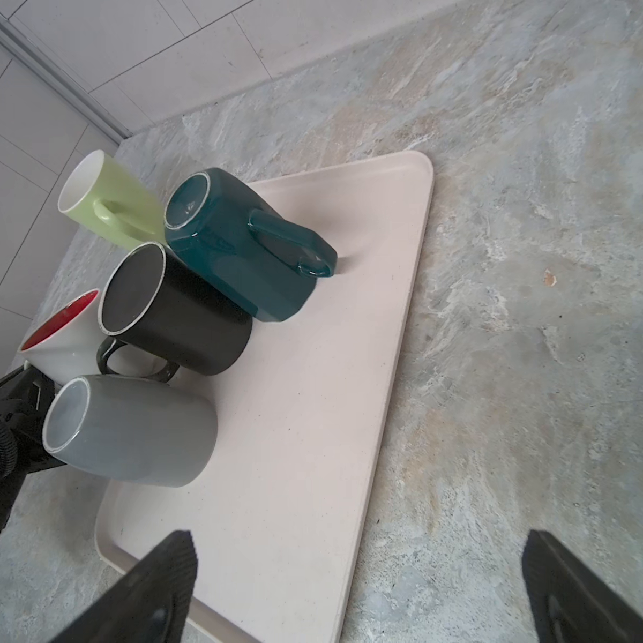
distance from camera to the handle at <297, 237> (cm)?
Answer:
Maybe 27.8 centimetres.
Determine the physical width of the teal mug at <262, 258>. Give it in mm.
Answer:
Just about 75 millimetres.
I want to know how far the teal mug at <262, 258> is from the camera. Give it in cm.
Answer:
It's about 28.9 centimetres away.
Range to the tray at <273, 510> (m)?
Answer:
It's 0.278 metres away.
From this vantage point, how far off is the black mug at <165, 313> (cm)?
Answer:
The camera is 28.7 centimetres from the black mug at <165, 313>.
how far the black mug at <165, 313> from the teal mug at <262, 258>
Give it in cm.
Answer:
That's roughly 8.6 centimetres.
